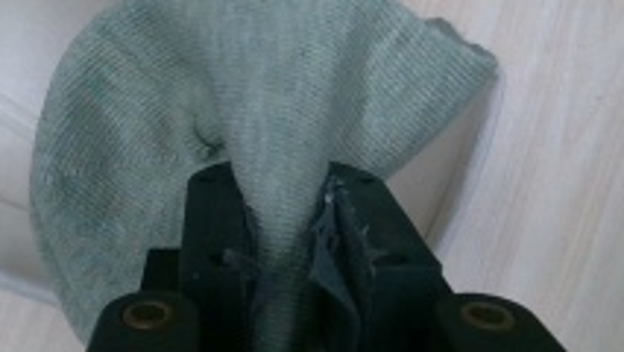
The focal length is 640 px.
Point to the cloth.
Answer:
(250, 110)

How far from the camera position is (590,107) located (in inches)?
10.95

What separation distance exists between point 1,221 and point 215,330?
228mm

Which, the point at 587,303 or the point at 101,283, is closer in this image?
the point at 101,283

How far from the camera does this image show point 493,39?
10.87 inches

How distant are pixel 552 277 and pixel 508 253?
2.0cm

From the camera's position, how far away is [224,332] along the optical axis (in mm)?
78

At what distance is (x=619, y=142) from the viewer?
279 mm

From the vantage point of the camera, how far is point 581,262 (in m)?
0.279

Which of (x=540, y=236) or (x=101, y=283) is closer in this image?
(x=101, y=283)

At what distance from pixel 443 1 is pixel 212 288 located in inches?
8.88

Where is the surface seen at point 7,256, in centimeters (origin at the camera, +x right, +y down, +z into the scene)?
(-13.6, 3.6, 26.9)

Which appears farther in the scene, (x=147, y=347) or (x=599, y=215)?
(x=599, y=215)

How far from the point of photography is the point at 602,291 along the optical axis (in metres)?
0.279

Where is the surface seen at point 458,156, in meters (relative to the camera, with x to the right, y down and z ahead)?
(0.060, -0.008, 0.276)

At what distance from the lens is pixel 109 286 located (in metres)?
0.125

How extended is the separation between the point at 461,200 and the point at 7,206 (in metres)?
0.196

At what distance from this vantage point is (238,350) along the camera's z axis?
0.078 metres
